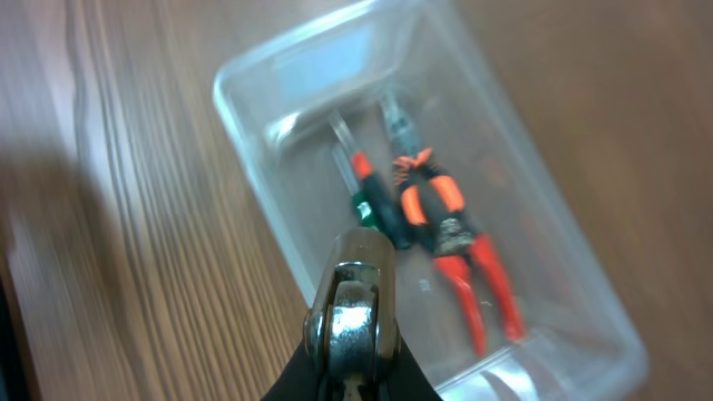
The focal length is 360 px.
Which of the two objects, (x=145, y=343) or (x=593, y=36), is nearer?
(x=145, y=343)

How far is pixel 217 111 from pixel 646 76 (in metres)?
0.445

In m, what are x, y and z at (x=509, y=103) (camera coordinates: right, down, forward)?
(0.159, -0.098, 0.366)

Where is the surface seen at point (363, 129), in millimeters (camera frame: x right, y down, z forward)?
(10, -68, 355)

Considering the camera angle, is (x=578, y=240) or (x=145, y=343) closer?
(x=145, y=343)

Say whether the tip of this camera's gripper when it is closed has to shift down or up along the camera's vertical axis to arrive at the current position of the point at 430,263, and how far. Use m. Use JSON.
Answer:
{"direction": "down", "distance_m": 0.025}

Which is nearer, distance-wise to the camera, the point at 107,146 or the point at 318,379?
the point at 318,379

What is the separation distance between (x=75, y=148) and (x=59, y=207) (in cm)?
5.7

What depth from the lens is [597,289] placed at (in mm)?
339

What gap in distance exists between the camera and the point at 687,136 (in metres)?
0.368

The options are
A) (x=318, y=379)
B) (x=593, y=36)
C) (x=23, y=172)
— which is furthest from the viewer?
(x=593, y=36)

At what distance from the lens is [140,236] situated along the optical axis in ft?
1.085

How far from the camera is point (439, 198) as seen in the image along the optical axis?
0.332m

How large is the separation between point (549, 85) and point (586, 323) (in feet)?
0.779

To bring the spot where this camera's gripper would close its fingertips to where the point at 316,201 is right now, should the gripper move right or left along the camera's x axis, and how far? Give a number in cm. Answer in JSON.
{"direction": "left", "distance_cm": 3.4}

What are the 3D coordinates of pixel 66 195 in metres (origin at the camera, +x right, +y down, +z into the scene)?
(-0.268, -0.003, 0.334)

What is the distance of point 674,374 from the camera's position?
0.330m

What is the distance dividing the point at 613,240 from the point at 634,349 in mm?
101

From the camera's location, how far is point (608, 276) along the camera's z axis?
13.46 inches

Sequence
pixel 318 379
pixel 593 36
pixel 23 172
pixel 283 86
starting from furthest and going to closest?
pixel 593 36 → pixel 23 172 → pixel 283 86 → pixel 318 379

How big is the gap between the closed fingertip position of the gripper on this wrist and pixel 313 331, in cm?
2.4

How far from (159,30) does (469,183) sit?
1.135 feet

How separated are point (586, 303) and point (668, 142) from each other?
191 millimetres

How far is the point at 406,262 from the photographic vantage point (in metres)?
0.336

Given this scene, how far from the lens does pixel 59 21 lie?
1.185ft

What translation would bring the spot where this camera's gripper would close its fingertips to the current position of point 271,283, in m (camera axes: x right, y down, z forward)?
(-0.074, 0.042, 0.234)

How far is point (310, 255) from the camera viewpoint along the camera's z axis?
0.333 m
